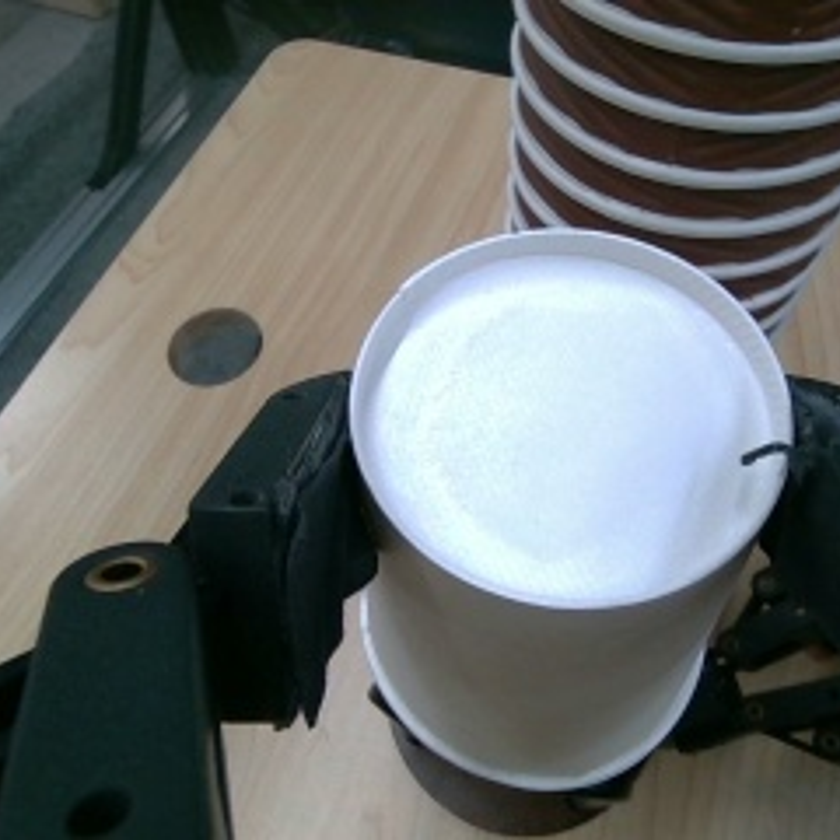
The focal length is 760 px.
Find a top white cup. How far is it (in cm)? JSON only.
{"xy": [568, 509], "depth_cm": 9.0}
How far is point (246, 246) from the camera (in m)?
0.43
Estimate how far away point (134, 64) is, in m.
1.23
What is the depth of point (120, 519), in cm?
34.9
